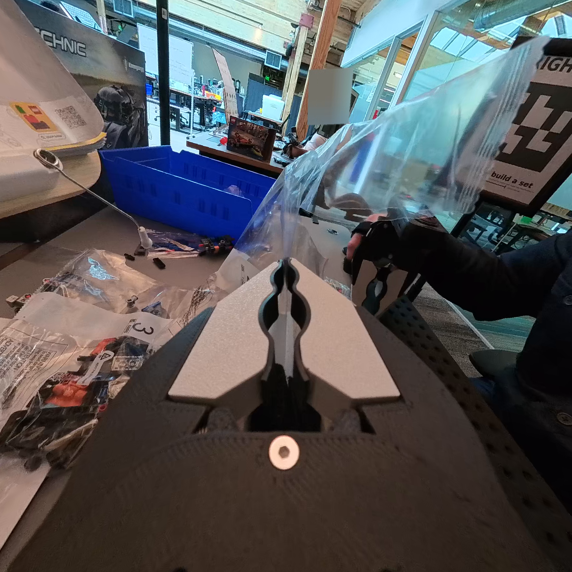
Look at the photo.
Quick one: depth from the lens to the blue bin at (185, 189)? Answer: Roughly 17 inches from the viewpoint.
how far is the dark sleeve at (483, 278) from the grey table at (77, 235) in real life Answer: Roughly 26 inches in a straight line.
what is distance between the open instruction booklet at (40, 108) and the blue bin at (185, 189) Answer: Best guess: 11 inches.
